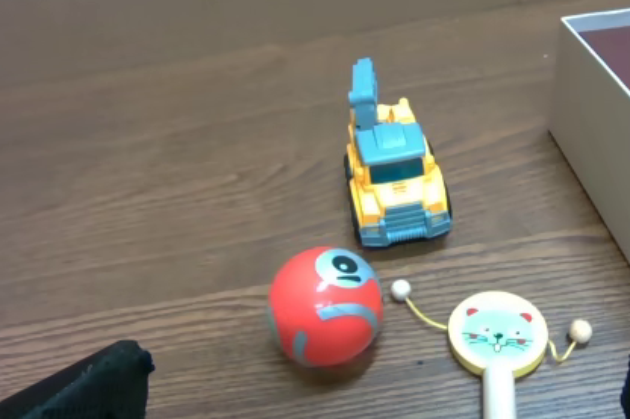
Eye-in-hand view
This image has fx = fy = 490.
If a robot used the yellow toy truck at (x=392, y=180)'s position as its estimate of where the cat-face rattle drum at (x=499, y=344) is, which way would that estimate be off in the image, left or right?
left
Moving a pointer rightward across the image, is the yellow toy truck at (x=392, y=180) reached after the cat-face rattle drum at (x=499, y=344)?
no
